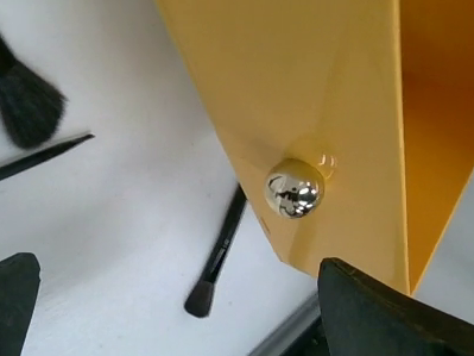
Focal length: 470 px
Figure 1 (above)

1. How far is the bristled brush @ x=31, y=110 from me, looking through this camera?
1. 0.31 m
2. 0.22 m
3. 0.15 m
2
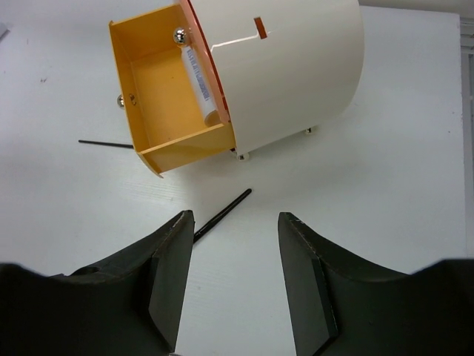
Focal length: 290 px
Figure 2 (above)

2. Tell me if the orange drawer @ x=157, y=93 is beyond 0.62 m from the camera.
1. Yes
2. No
2
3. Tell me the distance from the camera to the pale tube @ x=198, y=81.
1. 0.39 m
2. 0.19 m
1
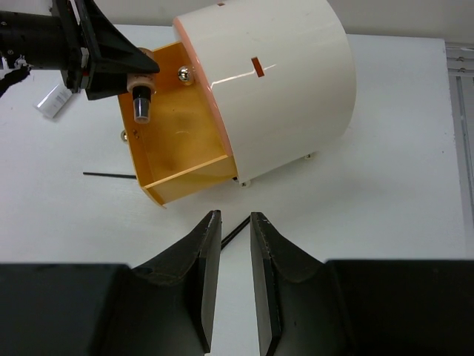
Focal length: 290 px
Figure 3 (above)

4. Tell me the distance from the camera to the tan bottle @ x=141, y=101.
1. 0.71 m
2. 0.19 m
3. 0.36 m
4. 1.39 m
3
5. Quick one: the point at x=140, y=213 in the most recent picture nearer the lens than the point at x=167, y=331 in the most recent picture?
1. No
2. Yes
1
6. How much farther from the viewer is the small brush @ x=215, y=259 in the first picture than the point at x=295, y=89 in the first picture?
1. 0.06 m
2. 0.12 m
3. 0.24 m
3
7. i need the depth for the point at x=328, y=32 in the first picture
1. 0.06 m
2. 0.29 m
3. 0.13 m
3
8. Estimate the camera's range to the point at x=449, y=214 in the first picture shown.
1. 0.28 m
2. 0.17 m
1
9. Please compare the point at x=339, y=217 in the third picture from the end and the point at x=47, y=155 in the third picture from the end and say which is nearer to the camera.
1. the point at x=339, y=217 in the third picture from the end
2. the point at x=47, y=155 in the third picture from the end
1
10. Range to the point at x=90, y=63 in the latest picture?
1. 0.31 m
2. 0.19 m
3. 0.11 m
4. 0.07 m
1
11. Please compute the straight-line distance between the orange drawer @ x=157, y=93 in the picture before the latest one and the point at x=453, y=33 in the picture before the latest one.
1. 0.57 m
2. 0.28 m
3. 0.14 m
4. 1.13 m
1
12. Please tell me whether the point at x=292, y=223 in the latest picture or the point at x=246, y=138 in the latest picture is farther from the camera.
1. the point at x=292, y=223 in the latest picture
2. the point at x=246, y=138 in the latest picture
1
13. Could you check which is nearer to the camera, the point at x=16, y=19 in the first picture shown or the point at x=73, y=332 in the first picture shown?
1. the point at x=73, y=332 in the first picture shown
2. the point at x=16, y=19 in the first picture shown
2
